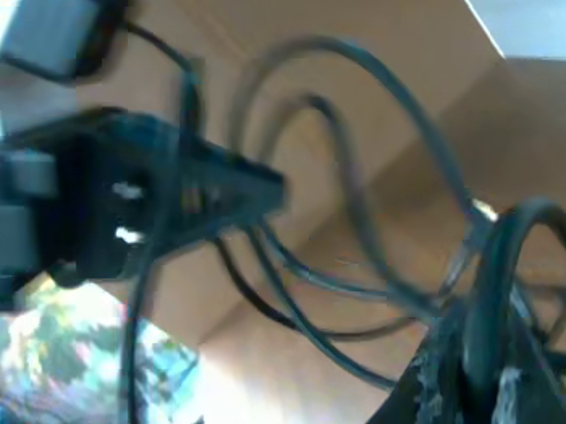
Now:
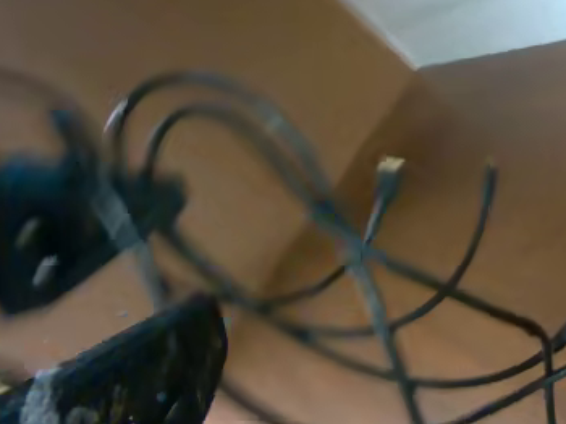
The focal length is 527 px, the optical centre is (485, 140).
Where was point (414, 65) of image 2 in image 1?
[500, 52]
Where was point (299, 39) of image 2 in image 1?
[392, 4]
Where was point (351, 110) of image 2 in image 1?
[427, 86]
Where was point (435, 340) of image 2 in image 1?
hidden
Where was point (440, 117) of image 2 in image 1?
[518, 115]
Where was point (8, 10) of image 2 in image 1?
out of view
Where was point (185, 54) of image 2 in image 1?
out of view
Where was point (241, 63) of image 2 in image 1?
[331, 18]
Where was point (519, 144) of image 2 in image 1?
out of view
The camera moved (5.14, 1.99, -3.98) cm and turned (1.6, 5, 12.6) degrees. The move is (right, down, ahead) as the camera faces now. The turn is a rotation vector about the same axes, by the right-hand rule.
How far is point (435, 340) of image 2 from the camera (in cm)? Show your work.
In image 1: hidden, so can't triangulate
Depth by eye ≈ 58.3 cm
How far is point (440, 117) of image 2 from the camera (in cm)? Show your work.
In image 1: (518, 115)
Lens distortion: small
Without the rotation = (518, 115) rotated by (-1.6, -5, -12.6) degrees = (468, 128)
Disparity in x = 468 − 440 = 28 px
Pixels from centre = 468 − 485 = -17 px
Depth = (focal length × move right − pixels from centre × move ahead) / disparity = (527 × 5.14 − (-17) × (-3.98)) / 28 = (2708.78 − 67.66) / 28 = 2641.12 / 28 = 94.3 cm
